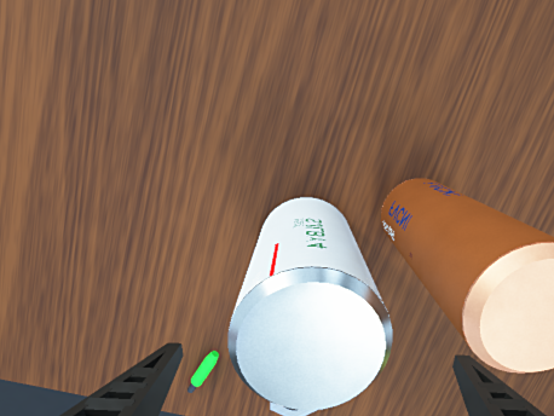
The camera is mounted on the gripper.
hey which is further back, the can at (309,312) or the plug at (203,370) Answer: the plug
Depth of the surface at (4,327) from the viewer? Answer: about 28 cm
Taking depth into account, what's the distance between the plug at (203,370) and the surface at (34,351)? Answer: about 13 cm
